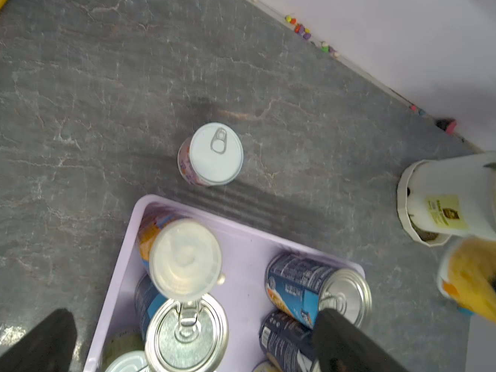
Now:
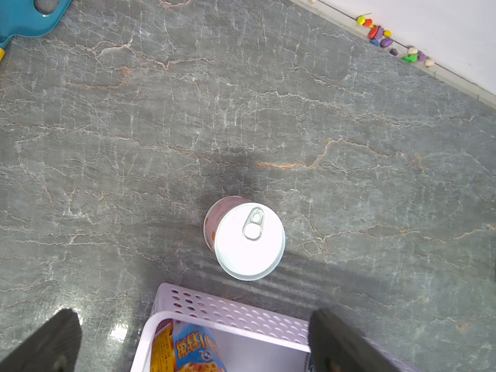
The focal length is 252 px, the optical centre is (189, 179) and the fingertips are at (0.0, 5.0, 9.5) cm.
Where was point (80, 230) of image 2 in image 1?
[69, 154]
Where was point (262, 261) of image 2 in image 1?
[226, 170]
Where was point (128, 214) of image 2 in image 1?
[113, 143]
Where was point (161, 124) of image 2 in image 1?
[142, 72]
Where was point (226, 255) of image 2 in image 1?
[199, 163]
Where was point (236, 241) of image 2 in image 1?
[206, 153]
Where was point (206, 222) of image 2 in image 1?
[180, 153]
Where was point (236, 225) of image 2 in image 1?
[206, 141]
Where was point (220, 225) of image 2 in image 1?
[193, 141]
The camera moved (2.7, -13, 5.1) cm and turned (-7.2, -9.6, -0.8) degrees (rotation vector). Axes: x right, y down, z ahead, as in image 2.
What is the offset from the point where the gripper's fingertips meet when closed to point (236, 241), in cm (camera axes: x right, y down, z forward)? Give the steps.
Match in image 1: (206, 153)
Lens distortion: small
With the camera's turn undone = (206, 153) rotated by (7.2, 9.6, 0.8) degrees = (251, 120)
Disparity in y = 120 - 241 = -121 px
Pixels from centre = 120 - 179 = -59 px
Depth = (focal length * move down - pixels from centre * move ahead) / disparity = (252 * (-13) - (-59) * 5.1) / (-121) = (-3276 - (-300.9)) / (-121) = -2975.1 / (-121) = 24.6 cm
Right of the camera: about 4.5 cm
Down from the camera: about 5.7 cm
Offset = (right, down, depth) - fingertips = (4.5, 5.7, 24.6) - (0.0, 5.0, 9.5) = (4.5, 0.7, 15.1) cm
Between the fingers? no
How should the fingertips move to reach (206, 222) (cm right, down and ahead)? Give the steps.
Match in image 1: (180, 153)
Lens distortion: small
With the camera's turn undone = (180, 153) rotated by (7.2, 9.6, 0.8) degrees = (223, 120)
Disparity in y = 120 - 222 = -102 px
Pixels from centre = 120 - 179 = -59 px
Depth = (focal length * move down - pixels from centre * move ahead) / disparity = (252 * (-13) - (-59) * 5.1) / (-102) = (-3276 - (-300.9)) / (-102) = -2975.1 / (-102) = 29.2 cm
Right of the camera: about 1.9 cm
Down from the camera: about 4.7 cm
Offset = (right, down, depth) - fingertips = (1.9, 4.7, 29.2) - (0.0, 5.0, 9.5) = (1.9, -0.3, 19.7) cm
Between the fingers? no
